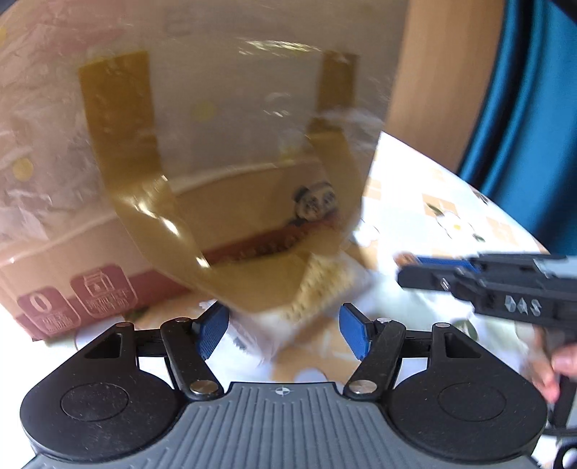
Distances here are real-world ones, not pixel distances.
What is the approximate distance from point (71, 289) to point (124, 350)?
9.5 cm

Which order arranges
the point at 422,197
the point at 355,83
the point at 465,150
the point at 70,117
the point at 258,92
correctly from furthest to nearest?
1. the point at 465,150
2. the point at 422,197
3. the point at 355,83
4. the point at 258,92
5. the point at 70,117

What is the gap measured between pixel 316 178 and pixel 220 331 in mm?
113

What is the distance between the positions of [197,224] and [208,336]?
0.066 m

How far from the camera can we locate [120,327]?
8.6 cm

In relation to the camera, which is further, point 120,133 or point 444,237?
point 444,237

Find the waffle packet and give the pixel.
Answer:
[317, 288]

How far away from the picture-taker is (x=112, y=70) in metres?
0.073

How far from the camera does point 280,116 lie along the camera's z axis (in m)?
0.132

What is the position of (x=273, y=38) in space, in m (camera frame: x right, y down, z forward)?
(-0.005, -0.095, 0.099)

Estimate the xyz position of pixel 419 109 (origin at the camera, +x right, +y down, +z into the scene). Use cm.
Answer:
(32.1, -31.7, 52.5)

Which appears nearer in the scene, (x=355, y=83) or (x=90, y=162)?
(x=90, y=162)

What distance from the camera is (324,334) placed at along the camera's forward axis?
174mm

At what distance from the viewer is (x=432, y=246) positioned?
264 millimetres

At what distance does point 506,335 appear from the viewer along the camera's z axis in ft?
0.581

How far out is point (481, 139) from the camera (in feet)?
1.642

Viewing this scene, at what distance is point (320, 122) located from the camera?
148mm

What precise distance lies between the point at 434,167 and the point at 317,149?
0.385 m
